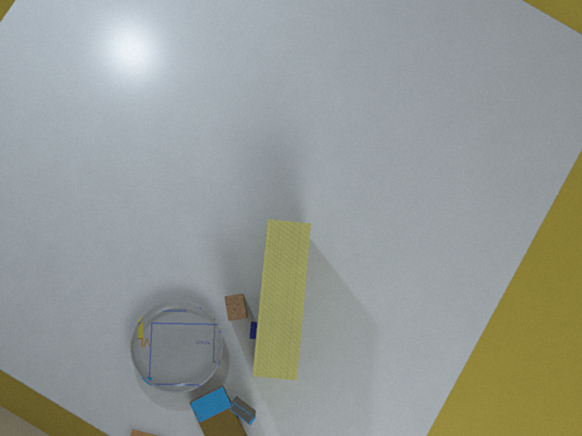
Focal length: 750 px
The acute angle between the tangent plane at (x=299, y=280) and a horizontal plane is 0°.
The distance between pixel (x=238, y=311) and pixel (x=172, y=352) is 135mm.
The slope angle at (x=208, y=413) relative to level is 0°.
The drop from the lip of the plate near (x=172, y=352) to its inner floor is 13mm.
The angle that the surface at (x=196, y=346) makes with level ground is 0°.
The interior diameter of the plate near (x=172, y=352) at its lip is 128mm.
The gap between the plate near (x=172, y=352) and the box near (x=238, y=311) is 17mm.
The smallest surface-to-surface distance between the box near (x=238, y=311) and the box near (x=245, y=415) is 107mm.
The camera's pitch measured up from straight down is 8°.
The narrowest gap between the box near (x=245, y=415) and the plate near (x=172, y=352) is 45mm.
